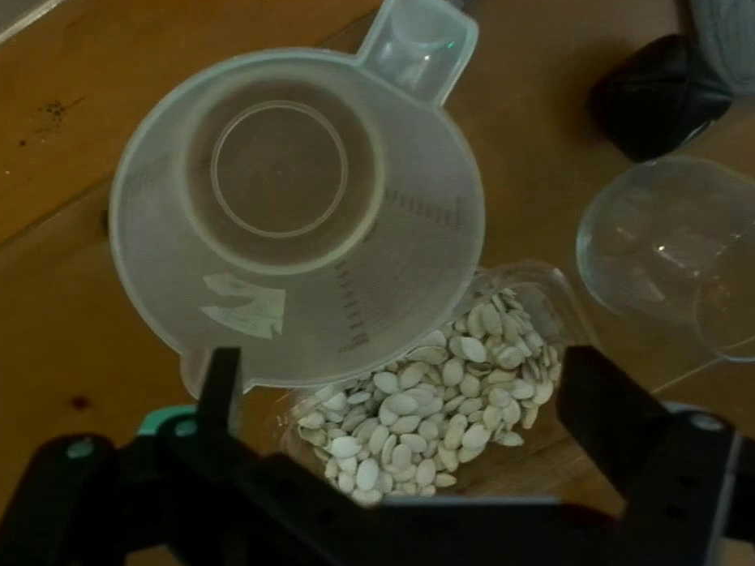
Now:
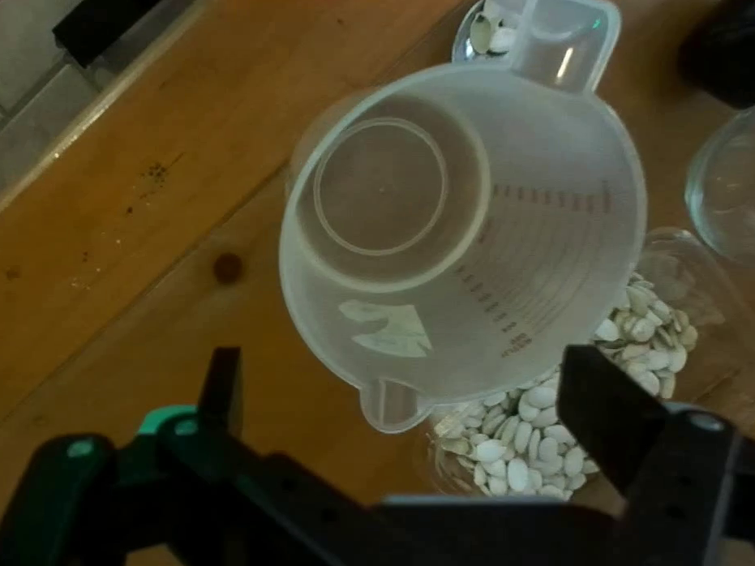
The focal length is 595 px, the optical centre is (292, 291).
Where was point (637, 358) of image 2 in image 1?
[502, 383]
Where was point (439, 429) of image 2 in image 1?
[293, 415]
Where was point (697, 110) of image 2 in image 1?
[602, 156]
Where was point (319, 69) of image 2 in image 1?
[234, 39]
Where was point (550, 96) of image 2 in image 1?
[403, 101]
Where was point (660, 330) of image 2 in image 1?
[530, 361]
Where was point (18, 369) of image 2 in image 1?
out of view
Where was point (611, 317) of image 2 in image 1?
[482, 339]
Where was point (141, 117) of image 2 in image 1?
[46, 51]
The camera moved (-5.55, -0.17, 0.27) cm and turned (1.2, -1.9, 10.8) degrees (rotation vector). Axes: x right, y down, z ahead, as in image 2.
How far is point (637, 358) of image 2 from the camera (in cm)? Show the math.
In image 1: (502, 383)
Lens distortion: small
Corrected for the turn = (502, 383) rotated by (-1.2, 1.9, -10.8) degrees = (540, 353)
Shift in x = 540 - 637 = -97 px
Pixels from centre = 540 - 292 = 248 px
Depth = (focal length · move right - pixels from centre · move ahead) / shift = (595 · (-5.55) - 248 · 0.27) / (-97) = (-3302.25 - 66.96) / (-97) = -3369.21 / (-97) = 34.7 cm
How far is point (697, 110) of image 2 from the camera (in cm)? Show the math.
In image 1: (602, 156)
Lens distortion: small
Corrected for the turn = (602, 156) rotated by (-1.2, 1.9, -10.8) degrees = (595, 109)
Shift in x = 595 - 697 = -102 px
Pixels from centre = 595 - 292 = 303 px
Depth = (focal length · move right - pixels from centre · move ahead) / shift = (595 · (-5.55) - 303 · 0.27) / (-102) = (-3302.25 - 81.81) / (-102) = -3384.06 / (-102) = 33.2 cm
